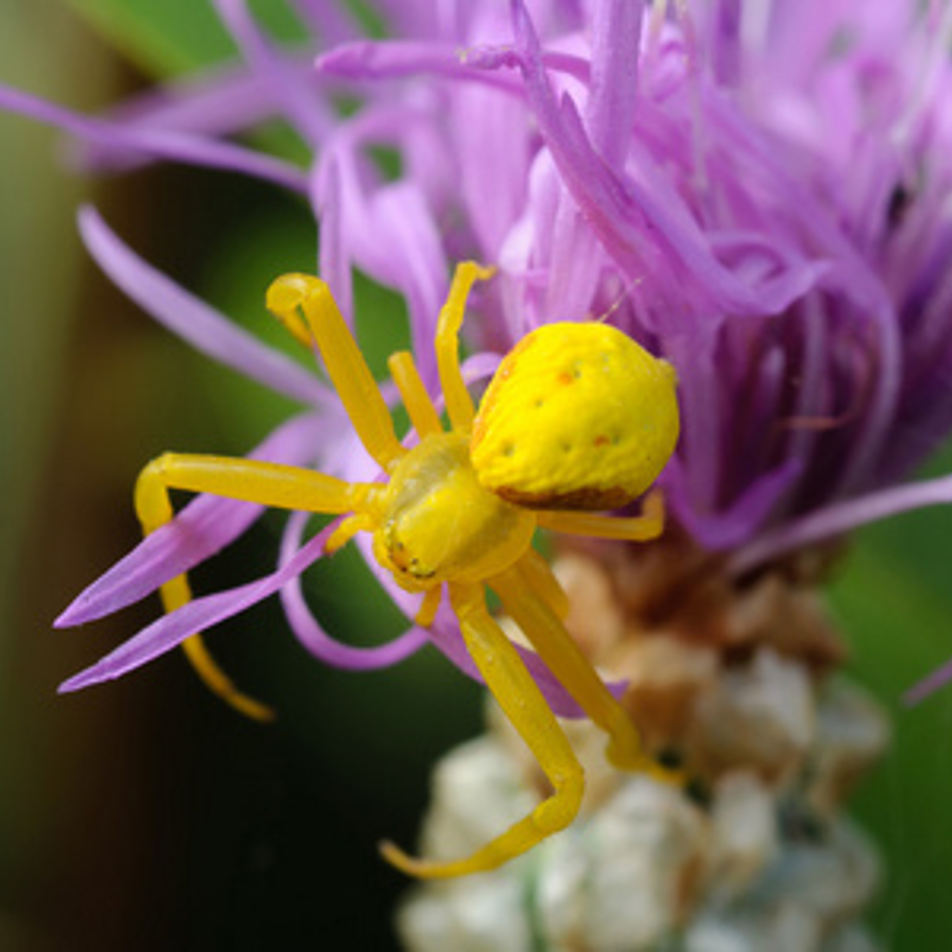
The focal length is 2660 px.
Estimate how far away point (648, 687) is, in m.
0.068
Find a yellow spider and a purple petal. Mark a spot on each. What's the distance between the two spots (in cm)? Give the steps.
Yellow spider: pixel (474, 512), depth ≈ 6.2 cm
Purple petal: pixel (90, 125), depth ≈ 6.9 cm
Offset in the image plane ≈ 1.4 cm
Depth offset = 6.9 - 6.2 = 0.7 cm
Distance = √(offset in the image plane² + depth offset²) = √(1.4² + 0.7²) = 1.6 cm
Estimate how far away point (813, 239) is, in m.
0.064
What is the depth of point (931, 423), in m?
0.069
